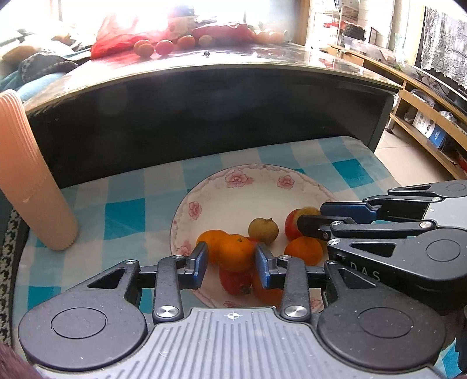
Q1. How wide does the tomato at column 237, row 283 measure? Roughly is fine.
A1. 25 millimeters.

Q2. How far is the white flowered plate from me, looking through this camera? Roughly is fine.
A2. 246 millimeters.

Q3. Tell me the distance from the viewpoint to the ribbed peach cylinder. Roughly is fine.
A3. 165 millimeters.

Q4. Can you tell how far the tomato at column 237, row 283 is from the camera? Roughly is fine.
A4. 161 millimeters.

